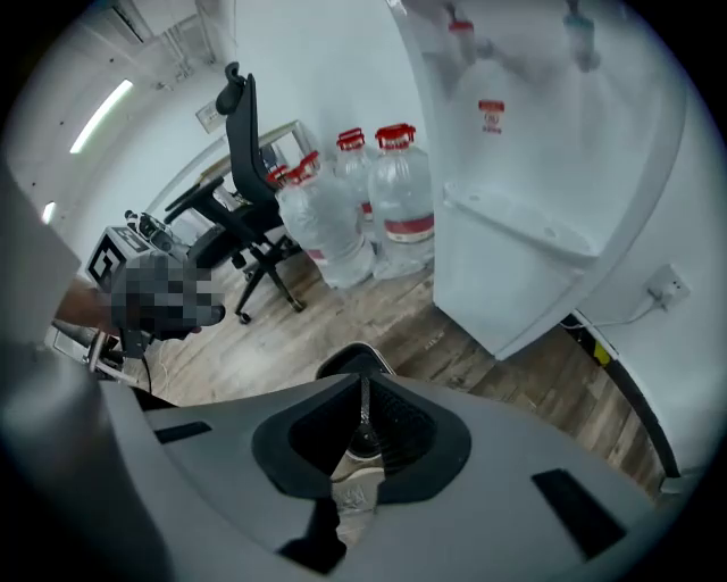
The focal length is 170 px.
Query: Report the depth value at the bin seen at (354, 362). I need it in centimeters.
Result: 44.4 centimeters.
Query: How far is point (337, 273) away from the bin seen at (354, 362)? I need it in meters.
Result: 0.374 meters.
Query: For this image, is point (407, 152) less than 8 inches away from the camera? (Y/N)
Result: N.
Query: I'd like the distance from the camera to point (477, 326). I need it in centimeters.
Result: 41.4 centimeters.
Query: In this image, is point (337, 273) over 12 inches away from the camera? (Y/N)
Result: Y.
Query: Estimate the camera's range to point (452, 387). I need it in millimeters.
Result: 431 millimeters.
